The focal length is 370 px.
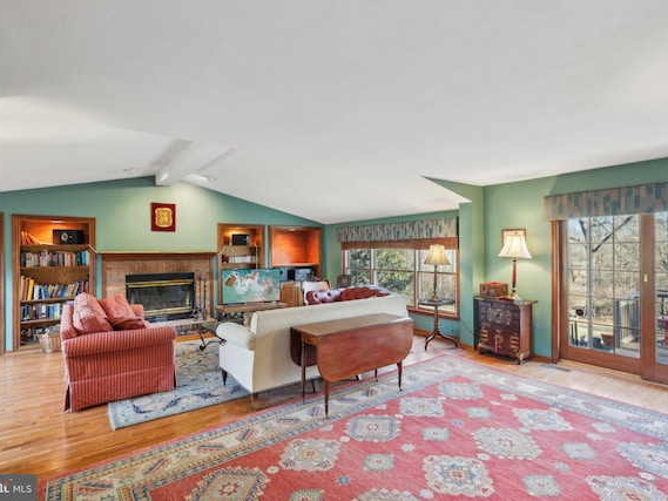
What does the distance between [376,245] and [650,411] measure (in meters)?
4.40

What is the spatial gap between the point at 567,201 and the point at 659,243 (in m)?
0.87

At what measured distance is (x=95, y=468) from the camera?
220 cm

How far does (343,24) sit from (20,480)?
2.90 m

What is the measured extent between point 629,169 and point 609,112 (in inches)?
69.8

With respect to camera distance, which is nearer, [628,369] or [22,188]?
[628,369]

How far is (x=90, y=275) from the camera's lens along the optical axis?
5.36m

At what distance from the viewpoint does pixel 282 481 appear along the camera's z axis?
6.79ft

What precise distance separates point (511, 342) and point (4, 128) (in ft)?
16.2

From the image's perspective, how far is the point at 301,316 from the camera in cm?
324

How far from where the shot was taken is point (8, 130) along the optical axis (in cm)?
237

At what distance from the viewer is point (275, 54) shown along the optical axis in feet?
5.13

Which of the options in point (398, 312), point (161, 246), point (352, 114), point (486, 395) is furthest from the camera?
point (161, 246)

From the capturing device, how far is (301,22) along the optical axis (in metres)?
1.34

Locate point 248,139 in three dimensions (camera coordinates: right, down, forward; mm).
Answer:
(-682, -884, 2899)

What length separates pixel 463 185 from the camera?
475cm

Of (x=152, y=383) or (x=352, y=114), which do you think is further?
(x=152, y=383)

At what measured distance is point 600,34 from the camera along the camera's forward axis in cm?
146

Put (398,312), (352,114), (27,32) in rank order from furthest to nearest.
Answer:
(398,312)
(352,114)
(27,32)

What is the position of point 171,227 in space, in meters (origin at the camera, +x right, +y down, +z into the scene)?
(-2.70, -0.39, 6.07)

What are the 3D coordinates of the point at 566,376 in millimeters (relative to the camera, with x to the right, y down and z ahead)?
(2377, 1287, 3766)

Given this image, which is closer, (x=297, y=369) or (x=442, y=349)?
(x=297, y=369)

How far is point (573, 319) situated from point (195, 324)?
5018 mm
